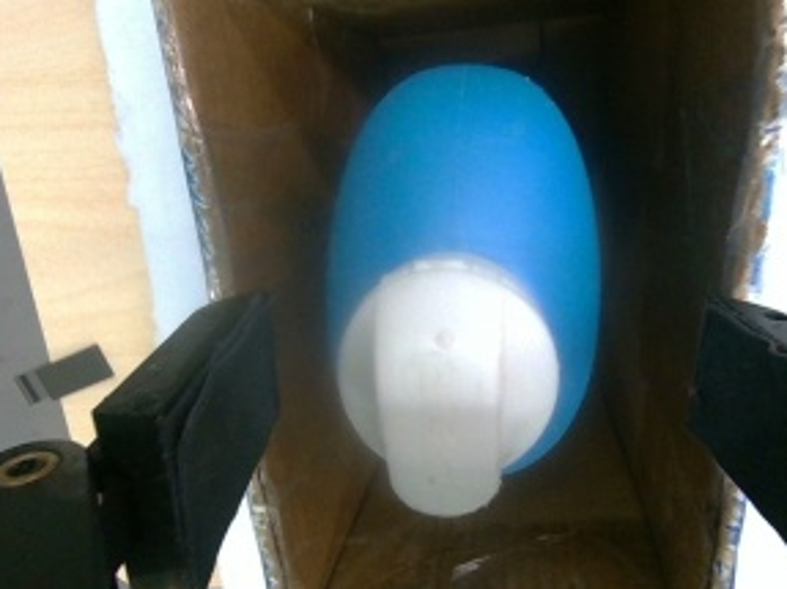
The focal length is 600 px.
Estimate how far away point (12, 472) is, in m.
0.062
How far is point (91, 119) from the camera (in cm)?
29.5
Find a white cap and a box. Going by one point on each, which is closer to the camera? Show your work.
White cap: at (448, 362), depth ≈ 8.0 cm
Box: at (645, 36), depth ≈ 16.1 cm
Compare the depths: 8.0 < 16.1
Closer to the camera: white cap
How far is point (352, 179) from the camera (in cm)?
11.5
